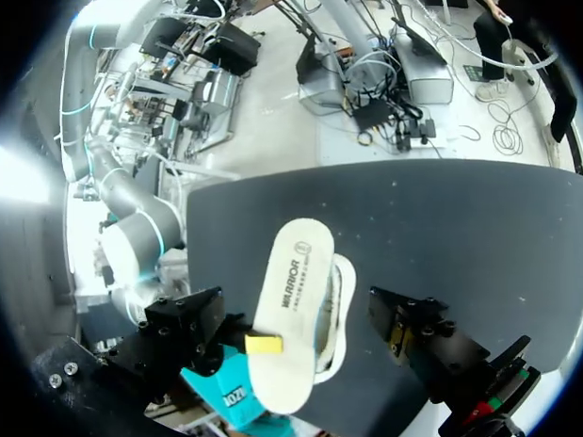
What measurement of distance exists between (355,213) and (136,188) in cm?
43.3

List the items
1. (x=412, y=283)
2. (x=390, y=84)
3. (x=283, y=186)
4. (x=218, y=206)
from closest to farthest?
(x=412, y=283) < (x=283, y=186) < (x=218, y=206) < (x=390, y=84)

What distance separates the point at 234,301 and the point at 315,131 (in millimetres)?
1099

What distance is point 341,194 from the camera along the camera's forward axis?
0.324 m

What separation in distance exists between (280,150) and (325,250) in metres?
1.294

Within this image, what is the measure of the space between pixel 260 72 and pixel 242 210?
1.830 m

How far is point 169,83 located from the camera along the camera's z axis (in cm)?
139.0

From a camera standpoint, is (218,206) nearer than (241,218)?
No

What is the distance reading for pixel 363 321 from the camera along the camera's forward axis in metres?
0.291

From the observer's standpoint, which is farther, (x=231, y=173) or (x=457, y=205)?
(x=231, y=173)

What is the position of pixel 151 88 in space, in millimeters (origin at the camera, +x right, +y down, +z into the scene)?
(-1384, -1288, 1266)

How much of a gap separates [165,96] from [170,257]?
63.65 inches

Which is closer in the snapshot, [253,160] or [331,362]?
[331,362]

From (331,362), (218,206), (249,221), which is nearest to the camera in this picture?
(331,362)

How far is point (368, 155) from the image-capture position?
0.924 metres

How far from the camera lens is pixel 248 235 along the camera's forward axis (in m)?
0.459

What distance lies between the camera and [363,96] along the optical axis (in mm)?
849

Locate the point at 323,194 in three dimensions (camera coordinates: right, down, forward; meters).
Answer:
(0.056, -0.042, 0.345)

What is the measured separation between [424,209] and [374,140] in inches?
31.11

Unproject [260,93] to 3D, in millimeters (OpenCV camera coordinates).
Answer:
(-288, -1143, 1553)

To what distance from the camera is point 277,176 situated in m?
0.410

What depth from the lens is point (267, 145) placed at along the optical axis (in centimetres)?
144.8

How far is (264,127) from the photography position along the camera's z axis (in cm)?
148.7
